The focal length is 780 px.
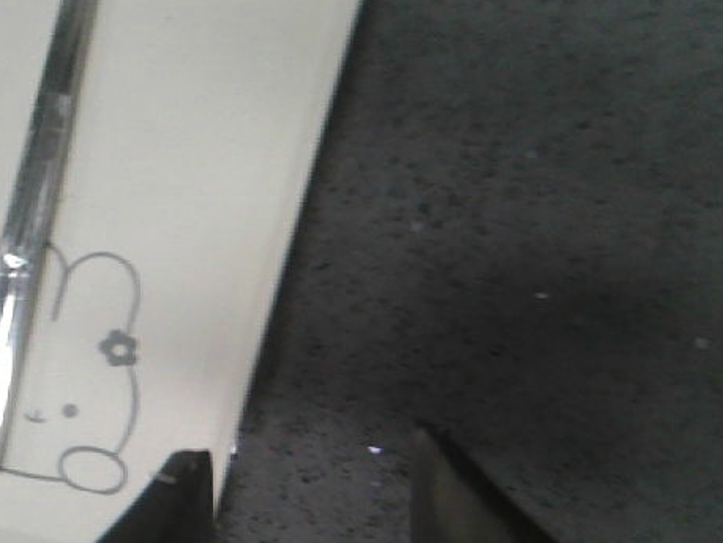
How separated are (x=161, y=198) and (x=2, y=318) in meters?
0.06

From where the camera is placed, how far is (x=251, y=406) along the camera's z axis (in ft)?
0.78

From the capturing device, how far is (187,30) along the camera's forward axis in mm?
229

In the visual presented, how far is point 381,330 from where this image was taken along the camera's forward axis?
240 millimetres

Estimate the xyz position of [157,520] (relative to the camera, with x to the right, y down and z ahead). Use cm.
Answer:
(-2.4, 2.9, 8.9)

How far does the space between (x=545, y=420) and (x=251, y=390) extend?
0.09 m

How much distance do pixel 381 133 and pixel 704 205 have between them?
0.10 m

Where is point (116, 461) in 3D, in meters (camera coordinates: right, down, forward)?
(-0.075, 0.058, 0.232)

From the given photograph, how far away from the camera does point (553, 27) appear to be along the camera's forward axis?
0.24 meters

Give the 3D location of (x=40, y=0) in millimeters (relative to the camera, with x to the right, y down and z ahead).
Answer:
(-94, -79, 224)

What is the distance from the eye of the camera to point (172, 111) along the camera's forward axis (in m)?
0.23

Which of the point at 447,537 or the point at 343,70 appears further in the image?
the point at 343,70

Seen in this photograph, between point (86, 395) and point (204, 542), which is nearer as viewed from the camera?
point (204, 542)

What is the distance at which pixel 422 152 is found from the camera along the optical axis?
0.785 ft

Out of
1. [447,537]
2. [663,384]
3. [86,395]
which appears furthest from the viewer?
[663,384]

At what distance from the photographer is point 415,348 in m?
0.24

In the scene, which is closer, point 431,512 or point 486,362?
point 431,512

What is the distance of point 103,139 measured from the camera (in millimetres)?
228

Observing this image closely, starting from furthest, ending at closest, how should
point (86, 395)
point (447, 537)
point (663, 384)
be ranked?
point (663, 384) → point (86, 395) → point (447, 537)

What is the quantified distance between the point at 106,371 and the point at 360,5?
0.13 metres

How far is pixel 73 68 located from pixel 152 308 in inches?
2.91

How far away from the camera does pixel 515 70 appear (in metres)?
0.24

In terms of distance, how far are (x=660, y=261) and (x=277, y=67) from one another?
13.1 centimetres
